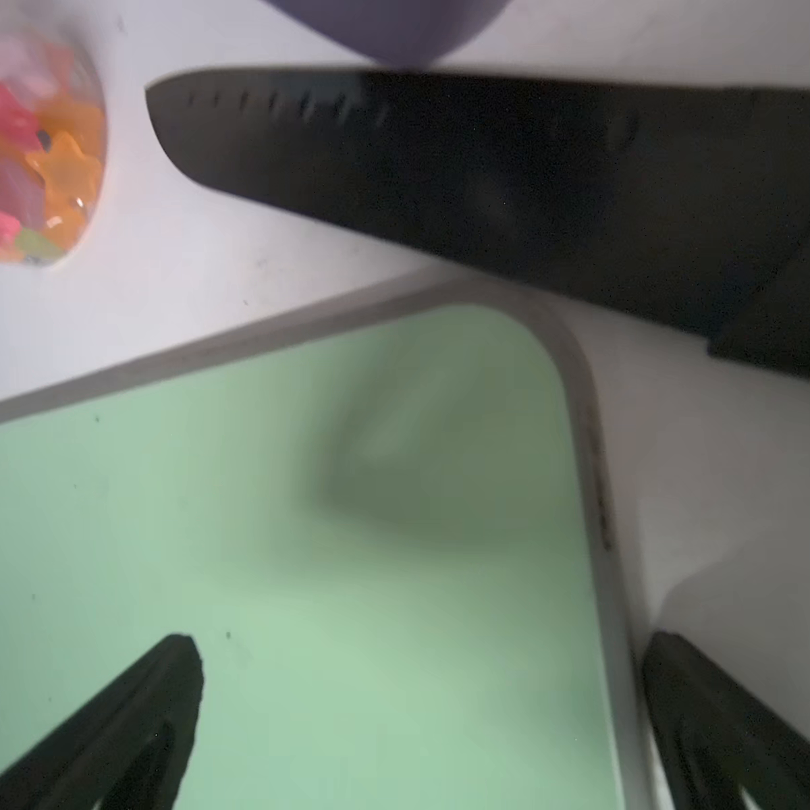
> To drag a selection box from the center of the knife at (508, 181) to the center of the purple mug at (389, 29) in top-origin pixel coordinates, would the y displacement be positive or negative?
negative
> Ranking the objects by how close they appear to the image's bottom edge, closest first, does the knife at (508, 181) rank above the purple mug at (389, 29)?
yes
